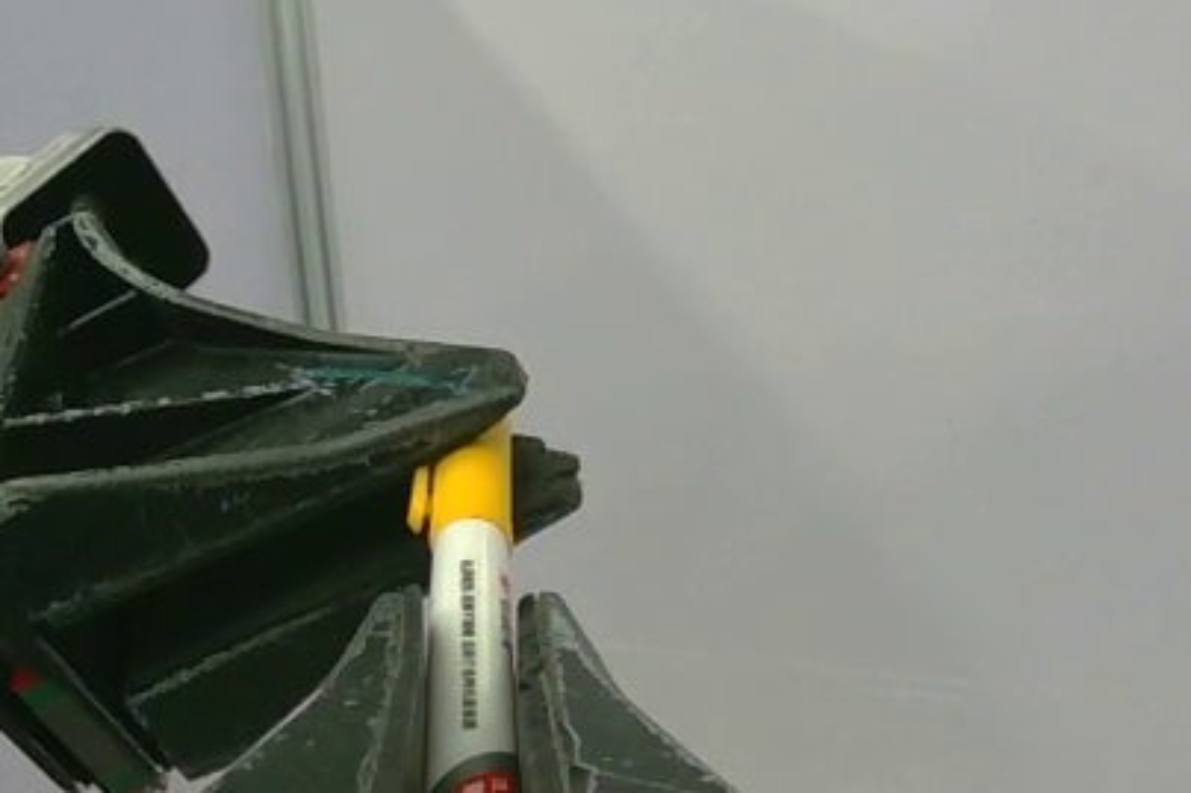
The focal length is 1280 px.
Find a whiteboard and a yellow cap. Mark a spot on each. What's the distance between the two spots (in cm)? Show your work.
Whiteboard: pixel (1053, 148), depth ≈ 69.5 cm
Yellow cap: pixel (464, 487), depth ≈ 16.9 cm
Difference in the image plane ≈ 36.0 cm
Depth difference = 69.5 − 16.9 = 52.6 cm
Total distance = √(difference in the image plane² + depth difference²) = √(36.0² + 52.6²) = 63.7 cm
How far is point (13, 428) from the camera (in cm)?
18.9
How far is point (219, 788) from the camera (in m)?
0.089
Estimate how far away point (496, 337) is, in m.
0.947
